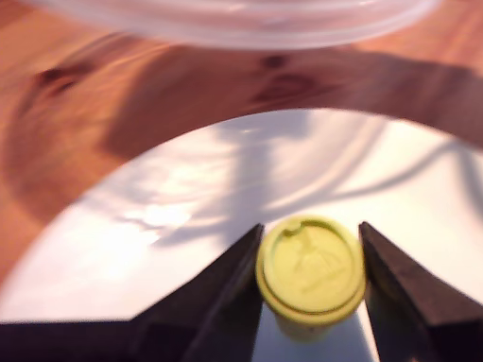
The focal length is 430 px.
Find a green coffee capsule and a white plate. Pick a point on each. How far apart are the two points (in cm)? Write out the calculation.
Green coffee capsule: at (312, 275), depth ≈ 10.8 cm
White plate: at (440, 213), depth ≈ 17.0 cm
Difference across the image ≈ 5.3 cm
Depth difference = 17.0 − 10.8 = 6.2 cm
Distance = √(difference across the image² + depth difference²) = √(5.3² + 6.2²) = 8.2 cm
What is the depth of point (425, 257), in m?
0.158
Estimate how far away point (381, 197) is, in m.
0.177
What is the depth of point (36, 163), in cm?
20.2
